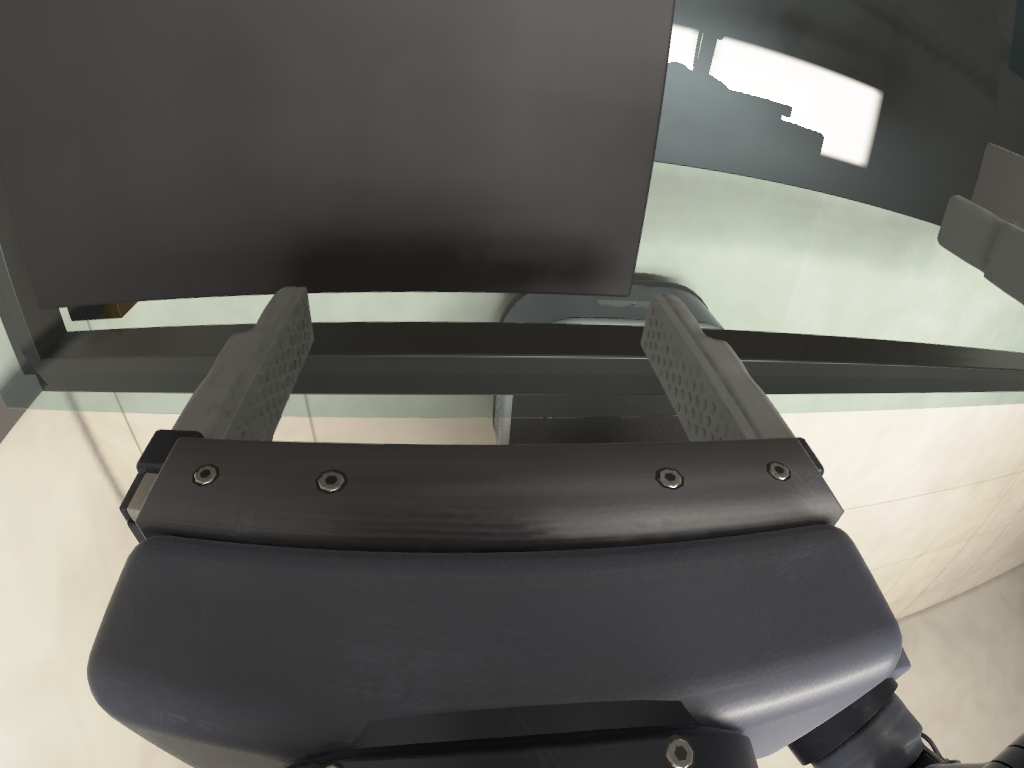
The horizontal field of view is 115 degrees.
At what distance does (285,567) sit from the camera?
5.6cm

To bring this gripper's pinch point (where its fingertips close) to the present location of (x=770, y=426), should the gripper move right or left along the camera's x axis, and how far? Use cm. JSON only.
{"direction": "right", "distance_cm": 6.9}

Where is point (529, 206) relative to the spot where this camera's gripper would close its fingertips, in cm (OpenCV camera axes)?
(1.7, -4.6, 2.7)

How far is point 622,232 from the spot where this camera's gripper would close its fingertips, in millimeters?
77

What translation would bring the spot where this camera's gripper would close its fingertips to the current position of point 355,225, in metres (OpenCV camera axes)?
(-0.051, -0.039, 0.025)

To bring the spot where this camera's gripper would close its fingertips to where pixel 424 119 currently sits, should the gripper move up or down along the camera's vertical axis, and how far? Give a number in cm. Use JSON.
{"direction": "up", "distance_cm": 7.3}

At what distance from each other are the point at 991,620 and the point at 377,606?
5314 mm

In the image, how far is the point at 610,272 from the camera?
20.9 centimetres

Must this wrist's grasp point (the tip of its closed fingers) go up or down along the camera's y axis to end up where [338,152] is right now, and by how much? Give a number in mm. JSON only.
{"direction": "up", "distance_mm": 63}

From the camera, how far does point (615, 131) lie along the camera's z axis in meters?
0.174

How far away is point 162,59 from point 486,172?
138 millimetres

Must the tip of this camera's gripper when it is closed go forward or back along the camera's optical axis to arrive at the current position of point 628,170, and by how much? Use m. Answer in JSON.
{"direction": "forward", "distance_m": 0.021}

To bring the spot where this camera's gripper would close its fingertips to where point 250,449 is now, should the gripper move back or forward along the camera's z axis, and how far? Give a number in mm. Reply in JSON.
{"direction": "back", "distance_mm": 89}

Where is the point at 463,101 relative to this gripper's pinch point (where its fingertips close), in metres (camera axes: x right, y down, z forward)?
(-0.007, -0.078, 0.001)

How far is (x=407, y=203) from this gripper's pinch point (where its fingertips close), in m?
0.059

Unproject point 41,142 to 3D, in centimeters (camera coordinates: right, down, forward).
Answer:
(-20.7, -10.6, 13.9)

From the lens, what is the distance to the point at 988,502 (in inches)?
80.21

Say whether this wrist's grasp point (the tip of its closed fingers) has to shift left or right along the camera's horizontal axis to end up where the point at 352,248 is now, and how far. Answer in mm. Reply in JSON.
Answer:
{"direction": "left", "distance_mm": 53}

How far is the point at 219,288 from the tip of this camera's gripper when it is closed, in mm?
123

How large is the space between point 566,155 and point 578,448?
5.43 inches
